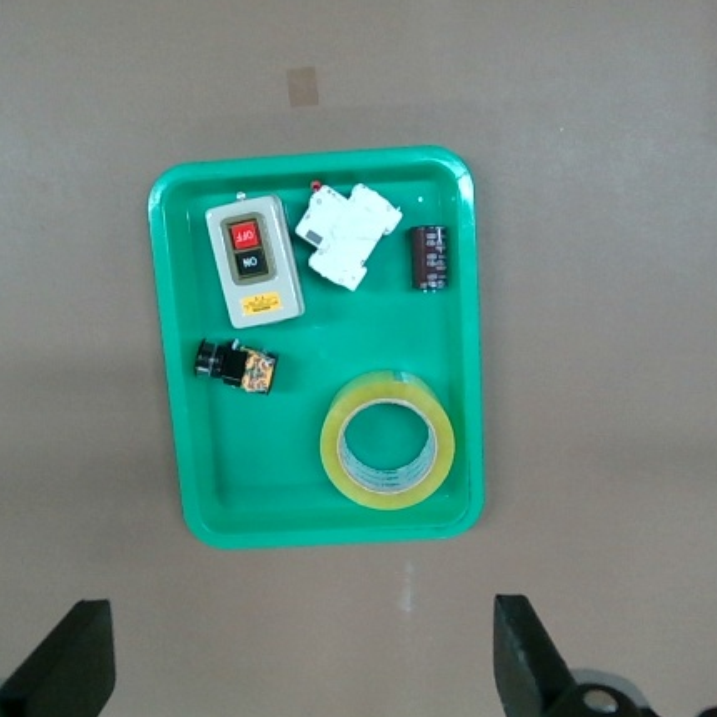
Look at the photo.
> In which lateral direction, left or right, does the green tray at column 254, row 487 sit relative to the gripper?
left
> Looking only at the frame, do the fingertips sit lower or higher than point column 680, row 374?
lower
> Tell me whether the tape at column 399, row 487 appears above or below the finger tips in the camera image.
above
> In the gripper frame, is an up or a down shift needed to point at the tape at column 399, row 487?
down
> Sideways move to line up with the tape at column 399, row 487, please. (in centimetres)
right: 5.4
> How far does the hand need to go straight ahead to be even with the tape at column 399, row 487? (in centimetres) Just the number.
37.9
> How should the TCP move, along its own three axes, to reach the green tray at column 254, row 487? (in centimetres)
left: 7.6, down: 8.7, forward: 42.3
